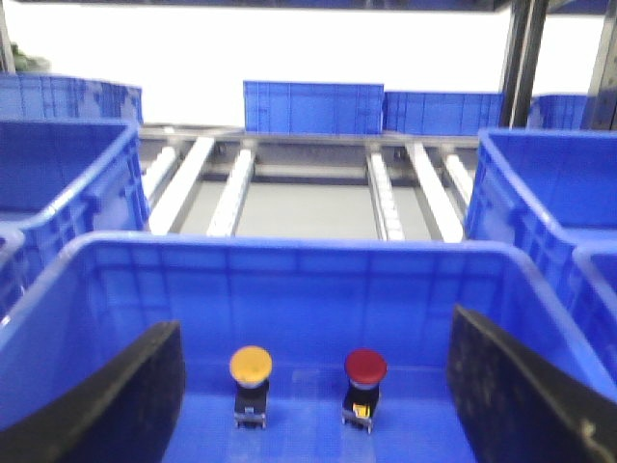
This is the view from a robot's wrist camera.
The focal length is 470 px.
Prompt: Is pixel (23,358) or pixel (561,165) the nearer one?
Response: Pixel (23,358).

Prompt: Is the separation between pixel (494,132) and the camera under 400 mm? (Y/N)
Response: N.

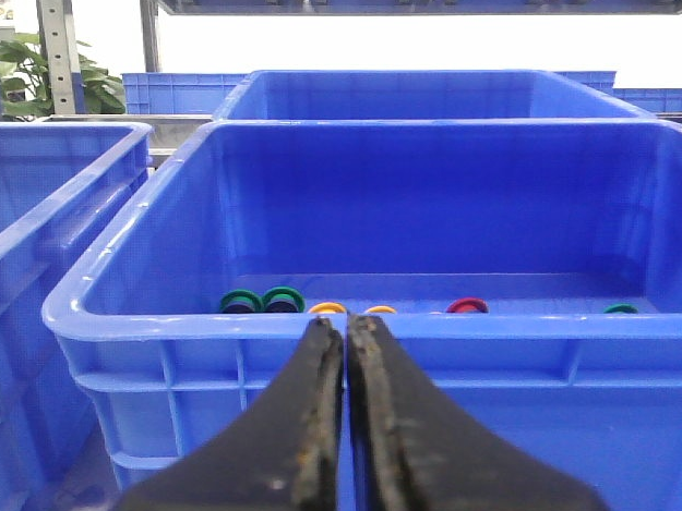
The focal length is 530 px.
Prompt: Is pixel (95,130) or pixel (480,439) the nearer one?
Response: Pixel (480,439).

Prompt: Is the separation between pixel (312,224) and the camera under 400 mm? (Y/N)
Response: N.

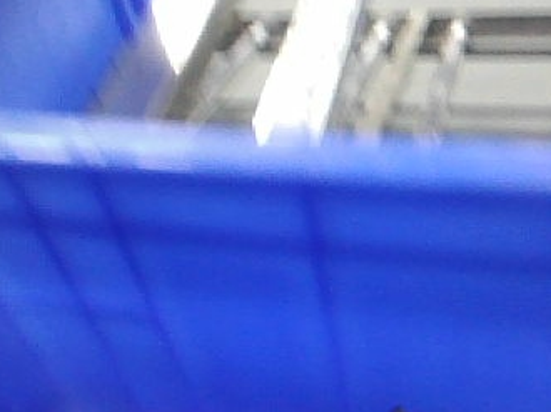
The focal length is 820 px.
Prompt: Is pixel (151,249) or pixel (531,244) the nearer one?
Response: Pixel (531,244).

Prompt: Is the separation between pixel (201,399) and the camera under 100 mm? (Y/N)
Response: N.

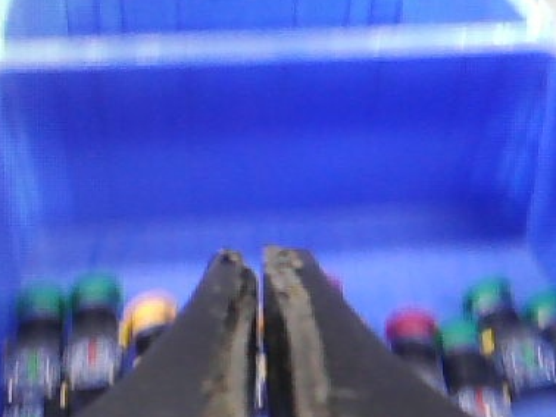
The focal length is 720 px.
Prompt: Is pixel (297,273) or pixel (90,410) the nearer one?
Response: Pixel (90,410).

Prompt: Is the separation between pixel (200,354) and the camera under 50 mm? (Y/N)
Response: N.

